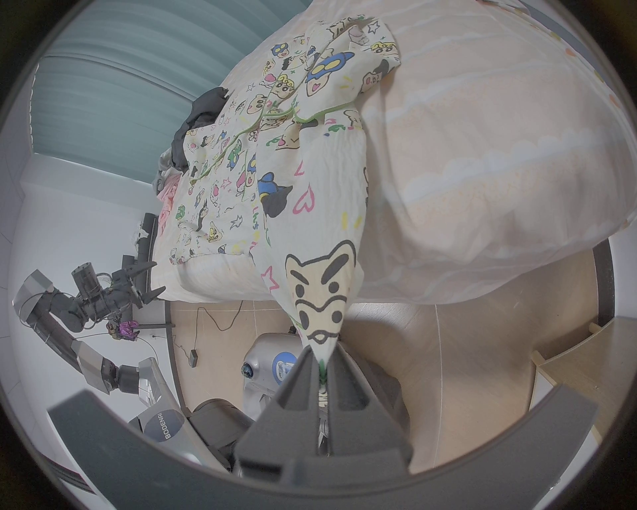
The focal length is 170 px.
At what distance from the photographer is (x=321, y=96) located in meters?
0.109

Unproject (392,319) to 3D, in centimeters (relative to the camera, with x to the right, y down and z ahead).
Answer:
(22.5, 19.5, 47.5)

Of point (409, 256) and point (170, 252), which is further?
point (170, 252)

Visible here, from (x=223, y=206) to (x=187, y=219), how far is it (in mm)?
230

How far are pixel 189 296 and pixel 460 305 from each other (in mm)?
807

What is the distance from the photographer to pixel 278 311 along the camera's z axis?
75.1cm

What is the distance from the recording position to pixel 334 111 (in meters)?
0.111

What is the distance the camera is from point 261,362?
403 millimetres

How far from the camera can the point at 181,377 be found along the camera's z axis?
5.218 feet

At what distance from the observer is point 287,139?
12.7 cm

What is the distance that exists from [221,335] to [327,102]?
4.341 ft

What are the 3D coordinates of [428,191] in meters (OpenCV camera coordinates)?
(0.071, -0.041, 0.096)

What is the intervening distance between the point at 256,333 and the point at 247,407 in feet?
1.373

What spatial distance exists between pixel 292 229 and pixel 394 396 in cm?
49.3

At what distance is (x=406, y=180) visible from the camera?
0.336ft

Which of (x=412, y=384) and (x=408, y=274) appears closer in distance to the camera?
(x=408, y=274)

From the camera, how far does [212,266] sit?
0.255 m

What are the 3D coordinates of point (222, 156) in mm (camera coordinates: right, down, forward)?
(-186, -192, 281)

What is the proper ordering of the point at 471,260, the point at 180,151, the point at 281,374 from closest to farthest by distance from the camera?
the point at 471,260, the point at 281,374, the point at 180,151

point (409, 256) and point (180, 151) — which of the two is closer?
point (409, 256)

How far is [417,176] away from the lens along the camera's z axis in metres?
0.099

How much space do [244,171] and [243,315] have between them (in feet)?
2.913

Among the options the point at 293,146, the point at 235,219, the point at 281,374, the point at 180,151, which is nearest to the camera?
the point at 293,146
